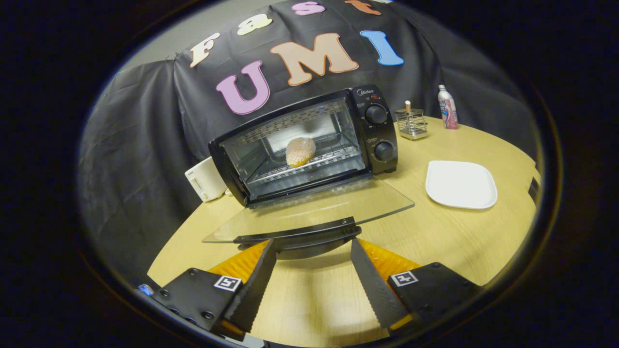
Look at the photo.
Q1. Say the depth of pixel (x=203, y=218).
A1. Roughly 15.9 inches

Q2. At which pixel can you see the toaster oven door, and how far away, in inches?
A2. (x=310, y=210), 11.1 inches

